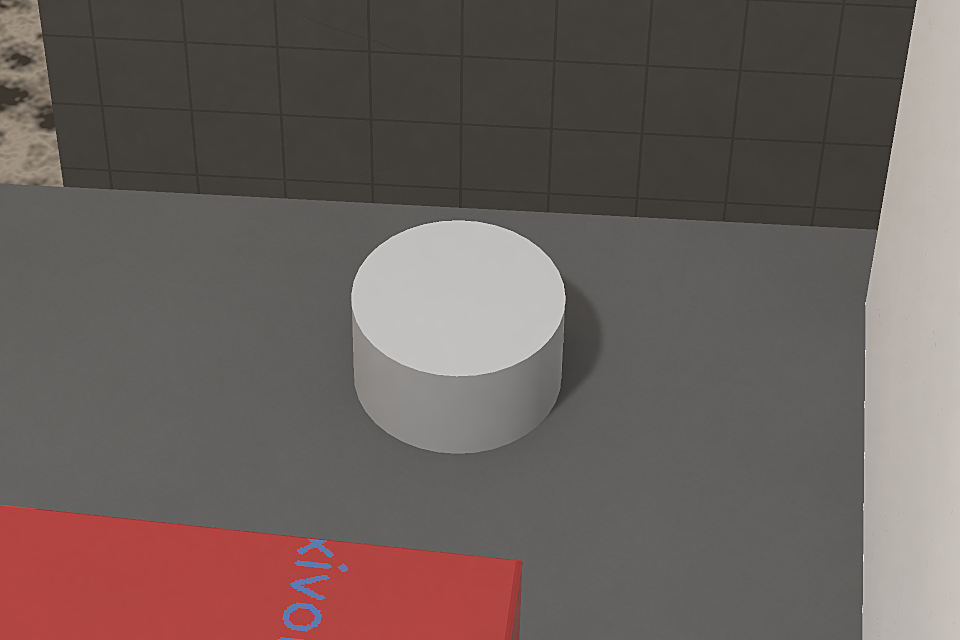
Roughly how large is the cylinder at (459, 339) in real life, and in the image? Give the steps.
Physical size ≈ 4.3 cm
Edge pixels: (455, 221), (463, 452)
Apparent size = √((463 − 455)² + (452 − 221)²) = 231 px
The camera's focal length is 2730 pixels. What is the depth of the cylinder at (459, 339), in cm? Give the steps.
Distance from the camera = focal length × physical size / apparent size = 2730 × 4.3 / 231 = 50.8 cm
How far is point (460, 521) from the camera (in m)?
0.48
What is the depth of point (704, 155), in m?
1.00
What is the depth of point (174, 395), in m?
0.50
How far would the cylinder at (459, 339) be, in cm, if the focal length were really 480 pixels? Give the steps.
Distance from the camera = focal length × physical size / apparent size = 480 × 4.3 / 231 = 8.9 cm
